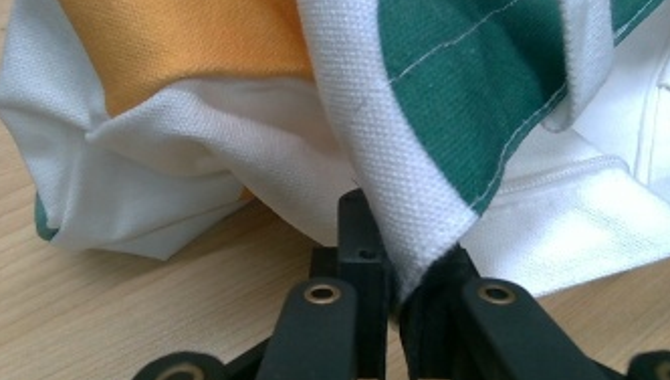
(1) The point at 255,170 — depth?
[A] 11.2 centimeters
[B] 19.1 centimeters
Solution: A
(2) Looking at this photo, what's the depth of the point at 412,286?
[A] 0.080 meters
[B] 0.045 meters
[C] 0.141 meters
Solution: A
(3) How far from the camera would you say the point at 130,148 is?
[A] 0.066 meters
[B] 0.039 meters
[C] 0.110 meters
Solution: C
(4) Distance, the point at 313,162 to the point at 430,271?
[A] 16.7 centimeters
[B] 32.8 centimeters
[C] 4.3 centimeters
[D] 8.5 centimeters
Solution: C
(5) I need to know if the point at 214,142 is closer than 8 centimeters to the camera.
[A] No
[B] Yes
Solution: A
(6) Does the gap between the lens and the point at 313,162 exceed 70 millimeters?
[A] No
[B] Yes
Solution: B
